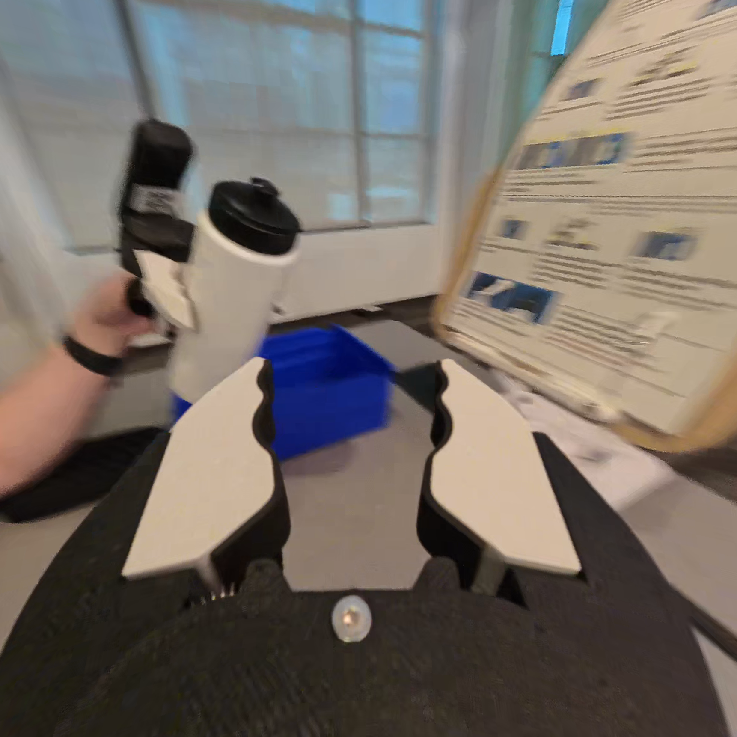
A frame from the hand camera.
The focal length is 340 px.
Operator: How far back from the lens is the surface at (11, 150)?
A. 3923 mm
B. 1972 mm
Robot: B
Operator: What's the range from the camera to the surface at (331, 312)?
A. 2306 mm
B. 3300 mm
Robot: B
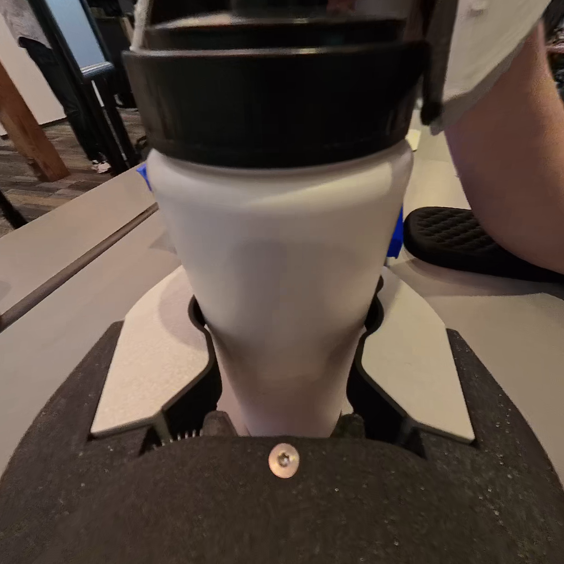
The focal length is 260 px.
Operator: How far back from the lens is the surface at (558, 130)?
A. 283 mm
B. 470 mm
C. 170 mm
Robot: C
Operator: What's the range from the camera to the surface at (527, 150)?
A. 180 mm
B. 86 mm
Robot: A
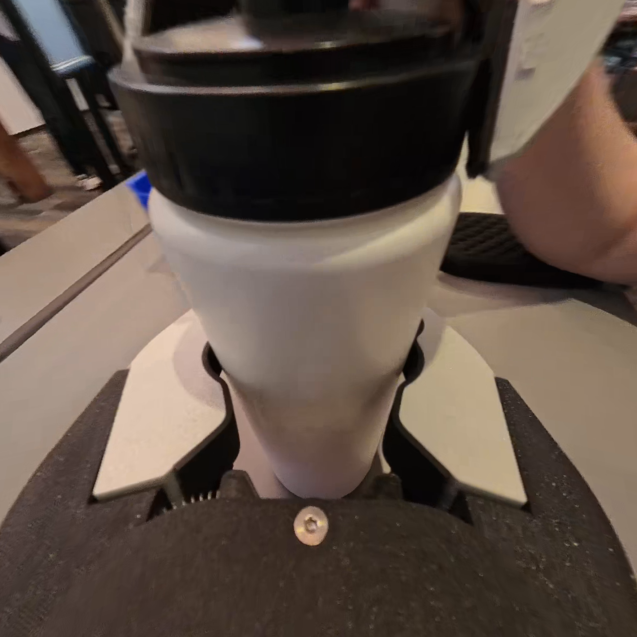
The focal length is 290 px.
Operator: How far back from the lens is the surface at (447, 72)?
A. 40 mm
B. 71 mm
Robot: A
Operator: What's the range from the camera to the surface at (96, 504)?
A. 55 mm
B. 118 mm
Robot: A
